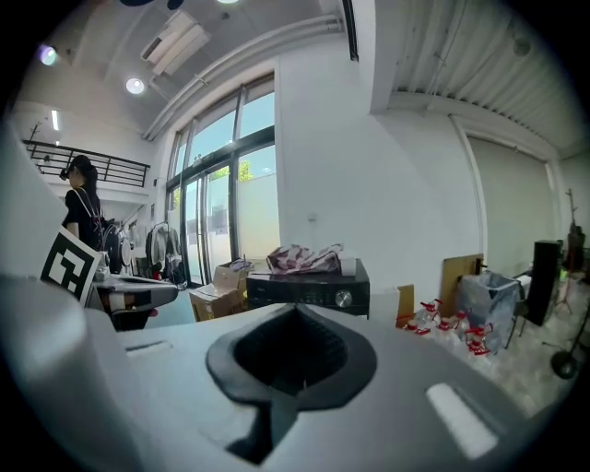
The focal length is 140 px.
Query: Need depth of the surface at (171,224) from the camera. Roughly is fine.
Result: It's about 2.8 metres away.
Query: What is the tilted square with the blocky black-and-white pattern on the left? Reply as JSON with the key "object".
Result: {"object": "fiducial marker"}
Query: Say how far the surface at (235,123) is from the washing machine at (309,289). Roughly is fine.
Result: 3.0 metres or so.
Query: Work out how far the surface at (389,262) is from the camera's viewpoint. Roughly is fine.
Result: Around 1.2 metres.
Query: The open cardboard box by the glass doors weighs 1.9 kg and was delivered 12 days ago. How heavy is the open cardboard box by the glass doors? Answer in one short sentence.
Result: The cardboard box weighs 1.9 kg.
Query: Find the depth of the surface at (274,229). Roughly is fine.
Result: The camera is 1.8 metres from the surface at (274,229).
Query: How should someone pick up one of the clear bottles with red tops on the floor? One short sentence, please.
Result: Hold it gently around the body and keep it upright so nothing spills.
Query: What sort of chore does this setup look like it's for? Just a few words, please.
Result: Probably doing laundry
